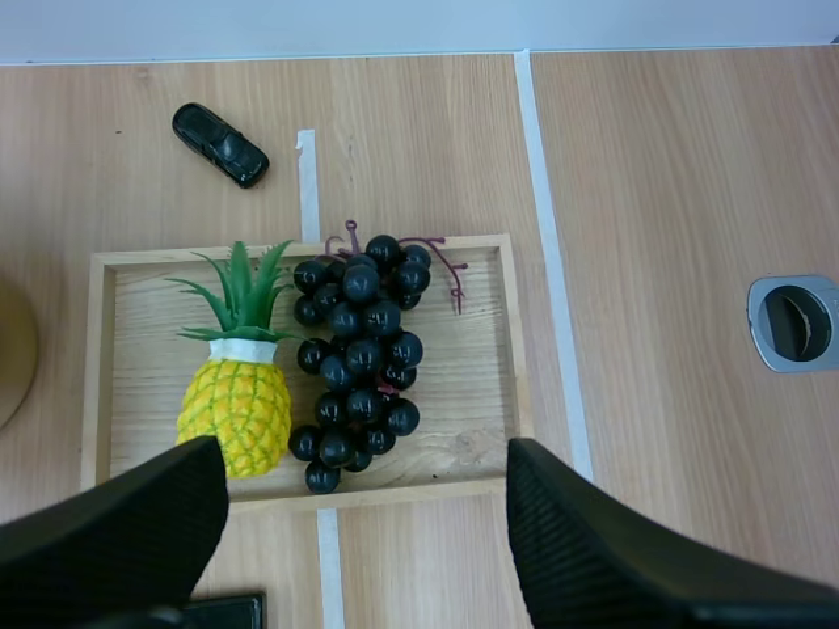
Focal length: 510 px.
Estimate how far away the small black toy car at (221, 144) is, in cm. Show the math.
Physical span ≈ 6.9 cm
Opposite edges: (177, 110), (261, 175)
Apparent span = √((261 − 177)² + (175 − 110)²) = 106 px
Distance from the camera = focal length × physical span ÷ apparent span = 510 × 6.9 ÷ 106 = 33.2 cm
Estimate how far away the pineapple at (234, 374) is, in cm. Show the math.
Physical span ≈ 11.4 cm
Opposite edges: (230, 261), (239, 477)
Apparent span = √((239 − 230)² + (477 − 261)²) = 216 px
Distance from the camera = focal length × physical span ÷ apparent span = 510 × 11.4 ÷ 216 = 26.9 cm
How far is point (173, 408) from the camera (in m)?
0.310
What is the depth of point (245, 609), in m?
0.288
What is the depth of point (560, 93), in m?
0.379
